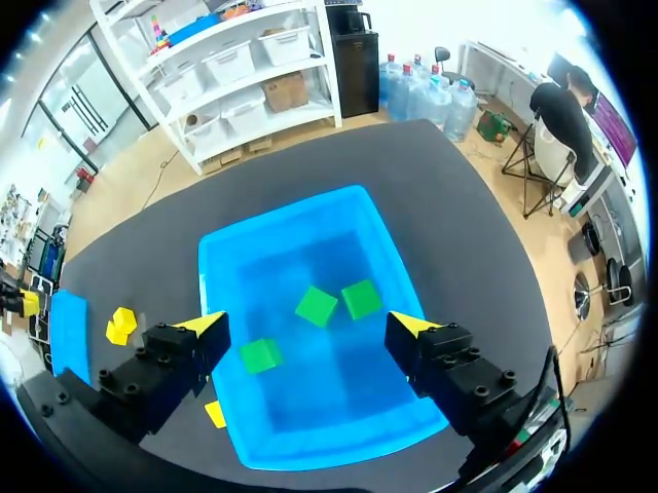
The spot at (x=306, y=297): less than 9cm from camera? No.
How far back from the lens is the spot at (x=265, y=188)? Approximately 30.8cm.
I'm checking: the spot at (x=171, y=214) further than 50cm from the camera? No.
What's the distance from my viewpoint to the spot at (x=138, y=258)? Approximately 29.9cm.
I want to know how far the spot at (x=273, y=272) is from the camera. Approximately 24.1cm.
Report the depth value at the spot at (x=487, y=211). Approximately 23.6cm.
